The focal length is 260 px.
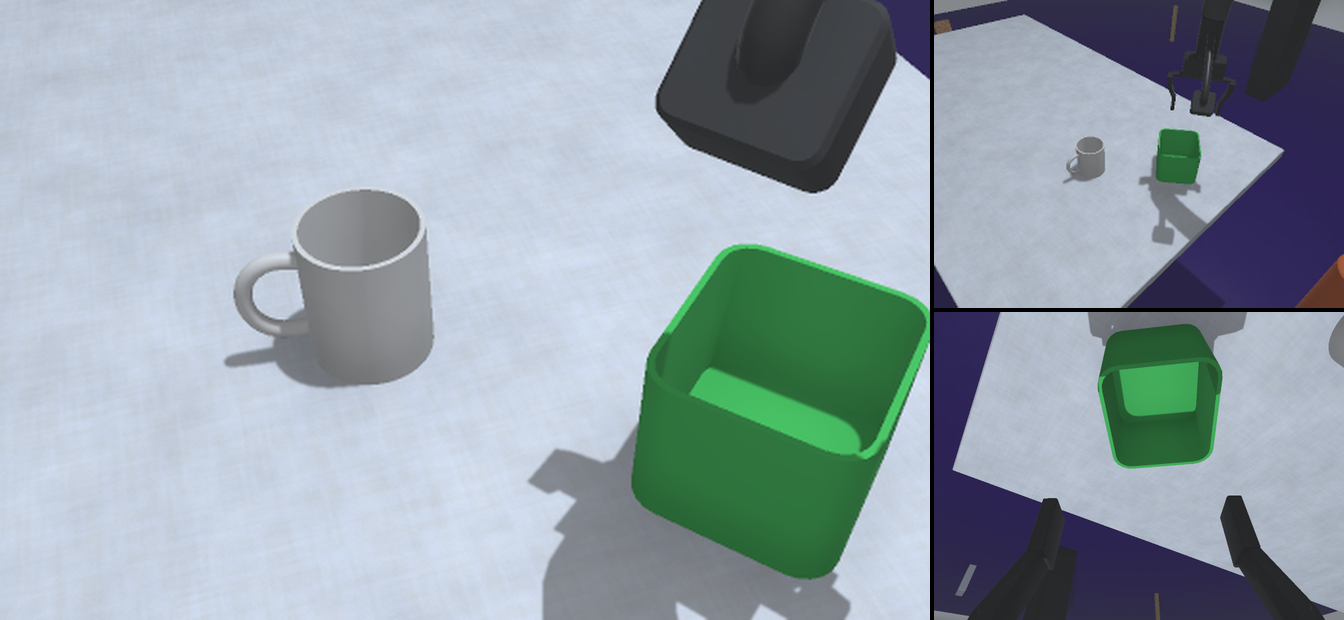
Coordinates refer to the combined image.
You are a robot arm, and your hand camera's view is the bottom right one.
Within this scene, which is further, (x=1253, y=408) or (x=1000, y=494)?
(x=1000, y=494)

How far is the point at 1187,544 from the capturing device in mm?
581

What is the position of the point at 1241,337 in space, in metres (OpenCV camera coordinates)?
(0.110, -0.138, 0.281)

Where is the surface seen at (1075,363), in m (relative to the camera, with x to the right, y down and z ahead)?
(-0.073, -0.117, 0.298)

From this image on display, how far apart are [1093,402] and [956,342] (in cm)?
118.0

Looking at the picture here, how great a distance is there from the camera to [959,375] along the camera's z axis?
4.052 ft

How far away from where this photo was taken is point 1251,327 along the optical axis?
27.4 centimetres

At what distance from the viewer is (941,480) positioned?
1.730 metres

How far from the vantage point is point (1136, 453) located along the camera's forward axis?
0.304 meters

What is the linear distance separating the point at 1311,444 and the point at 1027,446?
1.372ft

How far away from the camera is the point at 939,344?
3.735 ft

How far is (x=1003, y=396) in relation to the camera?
1.067 feet

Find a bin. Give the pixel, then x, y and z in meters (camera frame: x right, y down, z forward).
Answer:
(1159,396), at (0.026, -0.086, 0.325)

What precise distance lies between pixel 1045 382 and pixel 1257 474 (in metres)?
0.346

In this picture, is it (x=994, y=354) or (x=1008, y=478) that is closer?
(x=994, y=354)

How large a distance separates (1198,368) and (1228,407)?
2.86 inches

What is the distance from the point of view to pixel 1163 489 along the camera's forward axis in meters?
0.451

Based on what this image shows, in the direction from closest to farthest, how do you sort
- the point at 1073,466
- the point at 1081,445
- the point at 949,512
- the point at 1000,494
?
1. the point at 1081,445
2. the point at 1073,466
3. the point at 1000,494
4. the point at 949,512
